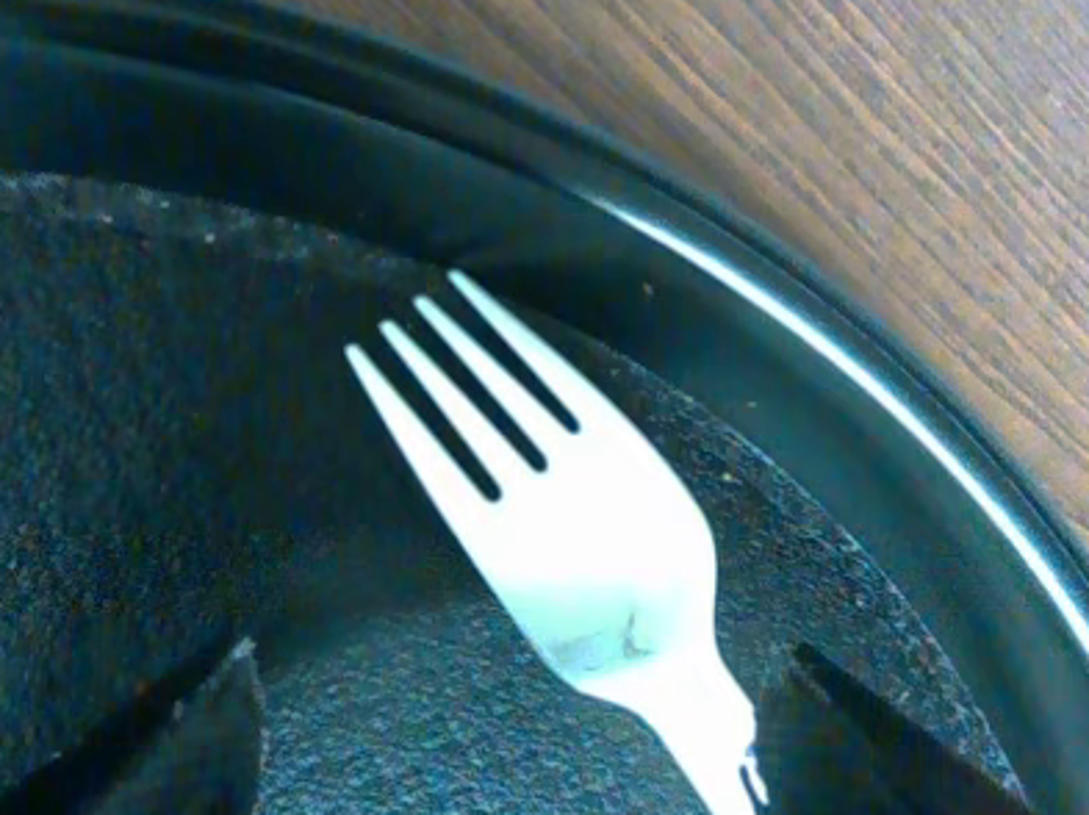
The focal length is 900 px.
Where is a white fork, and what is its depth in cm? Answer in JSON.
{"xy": [586, 541], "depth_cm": 11.2}
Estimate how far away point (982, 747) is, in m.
0.136
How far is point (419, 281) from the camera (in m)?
0.107
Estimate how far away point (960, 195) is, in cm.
15.1
